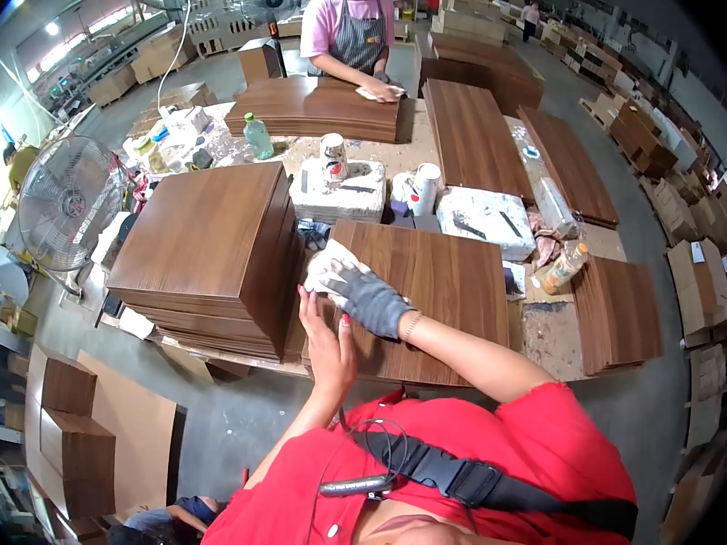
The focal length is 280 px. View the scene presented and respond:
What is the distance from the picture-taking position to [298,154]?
1003 millimetres

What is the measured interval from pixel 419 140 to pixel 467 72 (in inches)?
53.37

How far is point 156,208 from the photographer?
1.561ft

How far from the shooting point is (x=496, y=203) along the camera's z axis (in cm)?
77.1

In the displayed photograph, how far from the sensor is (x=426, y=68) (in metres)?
1.711

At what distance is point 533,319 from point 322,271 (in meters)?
0.613

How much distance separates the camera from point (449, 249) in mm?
572

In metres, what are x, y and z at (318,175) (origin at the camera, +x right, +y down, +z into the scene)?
(-0.133, -0.290, 0.795)

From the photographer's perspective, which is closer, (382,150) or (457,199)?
(457,199)

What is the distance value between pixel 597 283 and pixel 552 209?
33.3 cm

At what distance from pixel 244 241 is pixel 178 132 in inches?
47.94

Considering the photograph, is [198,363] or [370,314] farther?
[198,363]

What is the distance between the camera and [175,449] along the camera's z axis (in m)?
1.152

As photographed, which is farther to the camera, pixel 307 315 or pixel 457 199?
pixel 457 199

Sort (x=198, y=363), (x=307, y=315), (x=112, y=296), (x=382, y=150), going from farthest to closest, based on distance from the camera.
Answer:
(x=198, y=363) → (x=382, y=150) → (x=112, y=296) → (x=307, y=315)

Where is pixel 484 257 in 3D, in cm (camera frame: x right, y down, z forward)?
(26.0, -3.3, 55.8)

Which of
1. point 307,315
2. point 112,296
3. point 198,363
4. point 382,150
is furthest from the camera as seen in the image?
point 198,363

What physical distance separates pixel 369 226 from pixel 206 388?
148.5cm

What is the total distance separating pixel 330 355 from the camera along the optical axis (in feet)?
1.277

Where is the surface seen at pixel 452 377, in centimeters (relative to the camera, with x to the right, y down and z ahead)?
(15.0, 17.6, 42.9)

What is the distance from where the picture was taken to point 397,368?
0.443 m

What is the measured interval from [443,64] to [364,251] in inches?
81.70

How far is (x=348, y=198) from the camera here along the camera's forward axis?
76.7 centimetres
